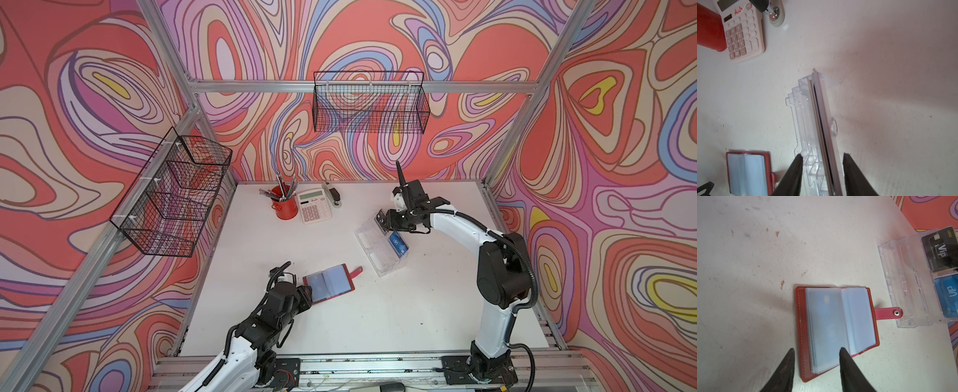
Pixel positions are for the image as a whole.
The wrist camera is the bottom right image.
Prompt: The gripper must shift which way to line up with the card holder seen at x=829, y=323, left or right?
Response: right

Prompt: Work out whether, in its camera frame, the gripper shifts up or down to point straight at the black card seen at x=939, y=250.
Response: up

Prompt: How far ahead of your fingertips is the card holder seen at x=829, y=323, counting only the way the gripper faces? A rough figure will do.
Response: roughly 5cm

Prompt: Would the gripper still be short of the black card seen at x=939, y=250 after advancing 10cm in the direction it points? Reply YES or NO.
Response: YES

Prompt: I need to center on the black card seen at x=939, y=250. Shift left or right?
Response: right

